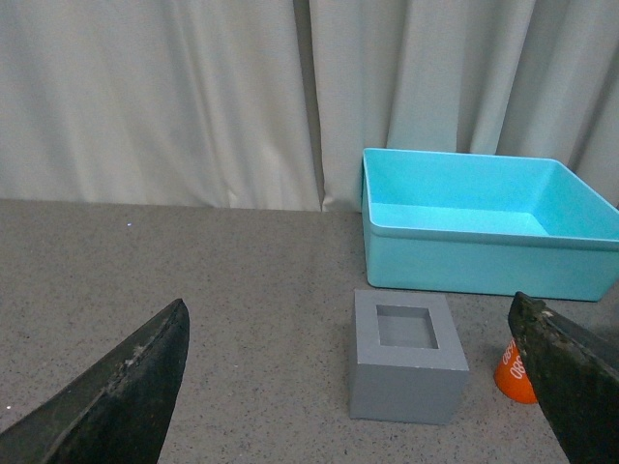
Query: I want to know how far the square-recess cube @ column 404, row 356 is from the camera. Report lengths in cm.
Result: It's 31.9 centimetres away.
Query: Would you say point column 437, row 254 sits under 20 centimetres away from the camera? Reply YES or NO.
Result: NO
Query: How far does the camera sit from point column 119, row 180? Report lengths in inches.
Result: Estimated at 25.8 inches.
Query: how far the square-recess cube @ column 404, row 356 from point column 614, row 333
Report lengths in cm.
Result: approx 31.0 centimetres
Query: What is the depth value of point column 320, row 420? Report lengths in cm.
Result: Roughly 35.3 centimetres from the viewpoint.
